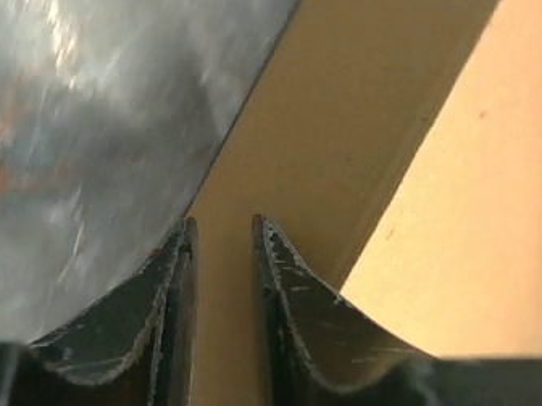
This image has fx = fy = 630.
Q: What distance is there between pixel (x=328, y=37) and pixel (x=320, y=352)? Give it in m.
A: Approximately 0.098 m
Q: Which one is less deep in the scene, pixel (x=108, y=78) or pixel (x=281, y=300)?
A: Pixel (x=281, y=300)
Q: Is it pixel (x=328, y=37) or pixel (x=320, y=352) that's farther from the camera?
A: Pixel (x=328, y=37)
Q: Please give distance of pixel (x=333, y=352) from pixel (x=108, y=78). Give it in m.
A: Approximately 0.099 m
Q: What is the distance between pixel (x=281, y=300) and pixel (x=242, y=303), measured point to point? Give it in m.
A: Approximately 0.052 m
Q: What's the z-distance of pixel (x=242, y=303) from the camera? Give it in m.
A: Approximately 0.149 m
